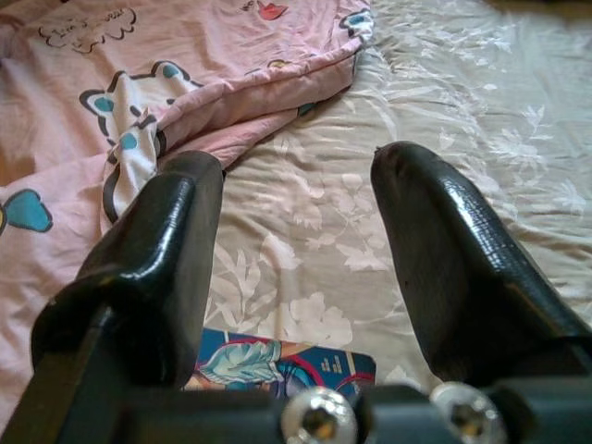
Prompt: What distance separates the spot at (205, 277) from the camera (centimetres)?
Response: Its depth is about 8.1 centimetres.

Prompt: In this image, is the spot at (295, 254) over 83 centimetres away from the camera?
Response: No.

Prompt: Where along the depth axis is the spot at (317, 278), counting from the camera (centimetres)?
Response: About 40.5 centimetres from the camera.

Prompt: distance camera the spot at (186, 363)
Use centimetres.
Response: The spot at (186, 363) sits about 7.2 centimetres away.

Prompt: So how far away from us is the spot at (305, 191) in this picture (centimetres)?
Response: Roughly 47.7 centimetres from the viewpoint.

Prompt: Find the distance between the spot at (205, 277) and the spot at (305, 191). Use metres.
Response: It's about 0.401 metres.

